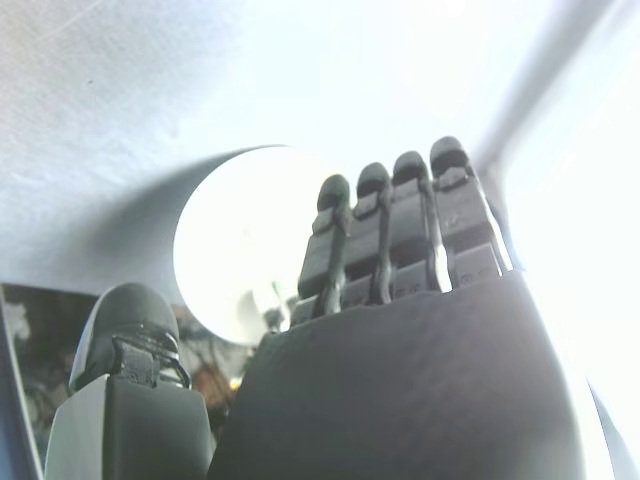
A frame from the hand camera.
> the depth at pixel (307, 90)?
23.8 cm
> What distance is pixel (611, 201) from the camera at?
44.9 cm
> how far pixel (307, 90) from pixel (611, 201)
45.1 cm
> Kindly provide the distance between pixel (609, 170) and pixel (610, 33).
17.1 cm
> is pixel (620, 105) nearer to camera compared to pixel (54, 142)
no
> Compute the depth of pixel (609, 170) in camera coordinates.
42.5 cm
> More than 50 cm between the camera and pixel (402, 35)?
no
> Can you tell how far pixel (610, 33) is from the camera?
32.4 cm
